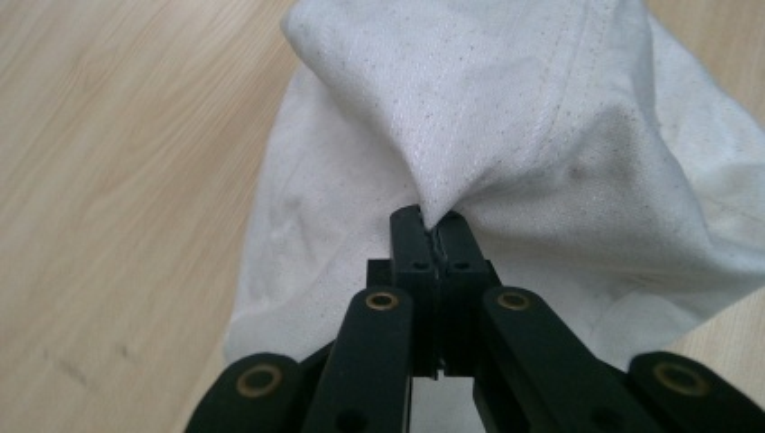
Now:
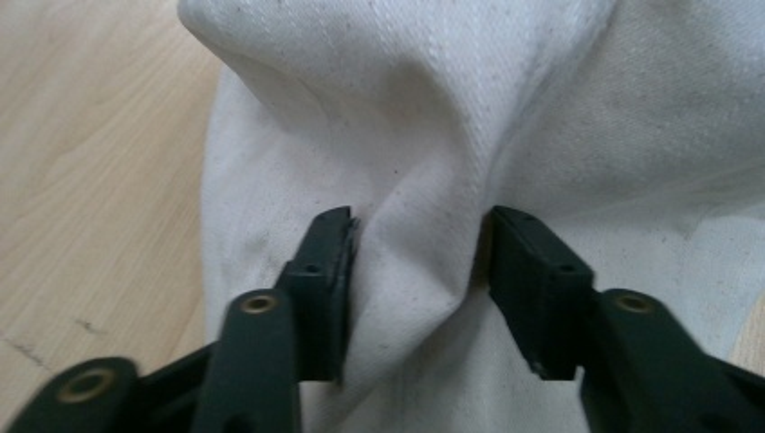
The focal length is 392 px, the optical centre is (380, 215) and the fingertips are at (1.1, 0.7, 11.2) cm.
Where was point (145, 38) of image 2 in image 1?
[173, 91]
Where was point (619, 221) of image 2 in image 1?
[567, 274]
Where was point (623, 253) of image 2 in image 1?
[560, 298]
